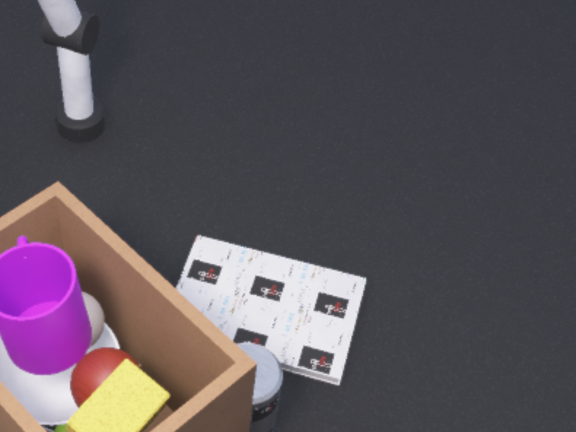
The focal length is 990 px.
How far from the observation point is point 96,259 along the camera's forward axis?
1.036m

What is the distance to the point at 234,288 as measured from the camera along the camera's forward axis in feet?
4.004

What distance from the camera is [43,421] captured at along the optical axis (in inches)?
39.77

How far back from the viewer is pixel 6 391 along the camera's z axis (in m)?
0.875

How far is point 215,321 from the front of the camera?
118.7 centimetres

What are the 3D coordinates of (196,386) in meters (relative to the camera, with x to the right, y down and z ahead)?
(-0.095, 0.176, 1.023)

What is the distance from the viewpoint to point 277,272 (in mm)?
1242

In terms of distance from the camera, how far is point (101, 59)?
1.482m

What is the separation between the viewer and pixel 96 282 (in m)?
1.074

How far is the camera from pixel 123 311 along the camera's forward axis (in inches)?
41.85
